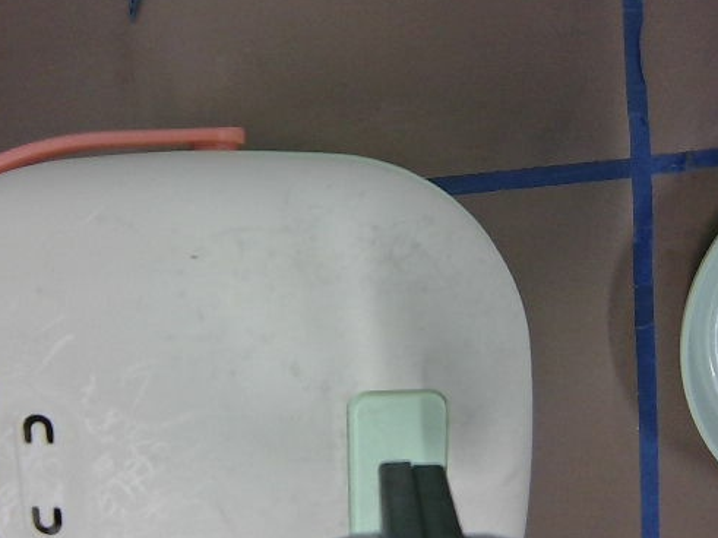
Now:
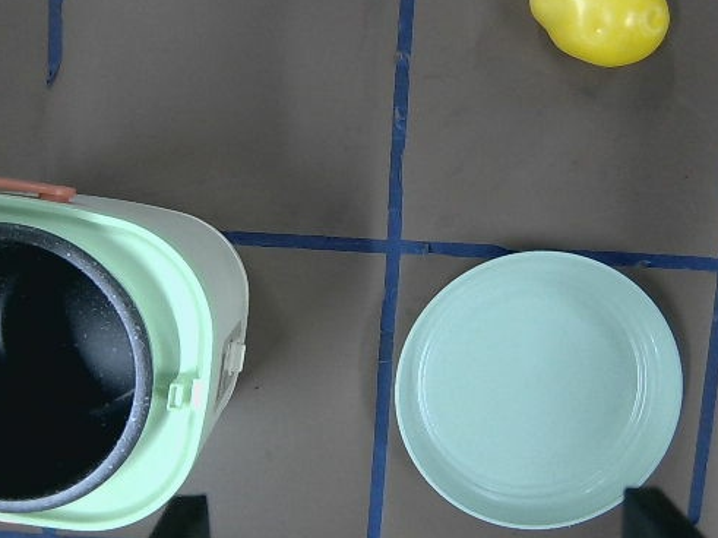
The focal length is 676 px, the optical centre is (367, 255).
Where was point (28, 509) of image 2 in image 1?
out of view
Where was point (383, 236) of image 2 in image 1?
[625, 153]
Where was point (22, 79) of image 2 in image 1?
[95, 14]
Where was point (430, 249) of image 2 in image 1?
[694, 161]
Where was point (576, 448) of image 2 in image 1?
out of view
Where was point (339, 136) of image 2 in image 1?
[548, 22]
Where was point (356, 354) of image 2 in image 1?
[603, 323]
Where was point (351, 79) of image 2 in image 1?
out of view
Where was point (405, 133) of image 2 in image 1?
[642, 2]
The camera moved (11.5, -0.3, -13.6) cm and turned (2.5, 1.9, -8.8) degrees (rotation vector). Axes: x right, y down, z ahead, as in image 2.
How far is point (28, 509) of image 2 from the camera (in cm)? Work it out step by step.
Match in image 1: out of view, so can't triangulate
Estimated depth ≈ 32.3 cm
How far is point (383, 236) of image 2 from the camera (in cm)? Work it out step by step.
Match in image 1: (625, 153)
Lens distortion: small
With the camera's turn undone = (625, 153) rotated by (-2.5, -1.9, 8.8) degrees = (609, 222)
Shift in x = 609 − 383 = 226 px
Pixels from centre = 609 − 367 = 242 px
Depth = (focal length × move right − pixels from centre × move ahead) ÷ shift = (676 × 11.5 − 242 × (-13.6)) ÷ 226 = (7774 − (-3291.2)) ÷ 226 = 11065.2 ÷ 226 = 49.0 cm
